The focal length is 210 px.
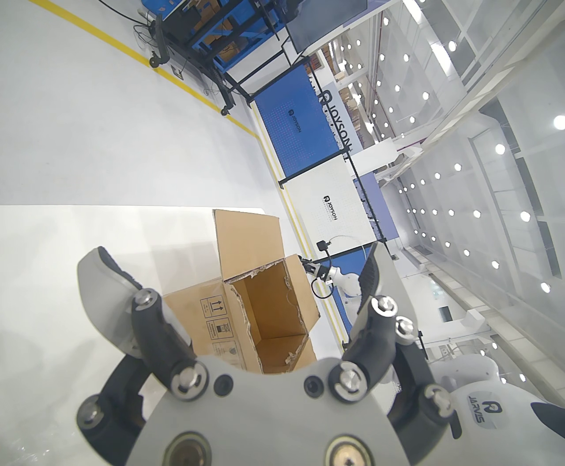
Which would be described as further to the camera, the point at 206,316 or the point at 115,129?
the point at 115,129

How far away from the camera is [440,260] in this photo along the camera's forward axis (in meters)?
6.133

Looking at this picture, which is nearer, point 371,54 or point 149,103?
point 149,103

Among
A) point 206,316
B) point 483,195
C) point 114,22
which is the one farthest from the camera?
point 483,195

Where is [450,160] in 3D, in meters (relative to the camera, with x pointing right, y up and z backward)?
(4.373, 1.861, -4.925)

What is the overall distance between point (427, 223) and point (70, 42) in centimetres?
781.7

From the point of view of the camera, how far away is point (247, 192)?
233.7 cm

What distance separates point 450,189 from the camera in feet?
17.377

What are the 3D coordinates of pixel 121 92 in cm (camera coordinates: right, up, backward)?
(-94.3, 91.9, -127.2)

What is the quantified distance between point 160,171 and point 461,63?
17.182 ft

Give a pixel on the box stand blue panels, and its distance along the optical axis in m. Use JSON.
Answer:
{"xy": [300, 124], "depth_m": 3.169}

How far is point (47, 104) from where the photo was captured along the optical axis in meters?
0.866

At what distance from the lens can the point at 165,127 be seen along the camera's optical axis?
1.525 m

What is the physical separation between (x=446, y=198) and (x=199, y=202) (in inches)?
264.56

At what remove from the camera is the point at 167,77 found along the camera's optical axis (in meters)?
1.762

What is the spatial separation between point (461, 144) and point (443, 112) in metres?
0.845

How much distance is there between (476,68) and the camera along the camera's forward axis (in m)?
3.136

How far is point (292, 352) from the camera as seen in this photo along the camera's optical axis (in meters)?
0.512
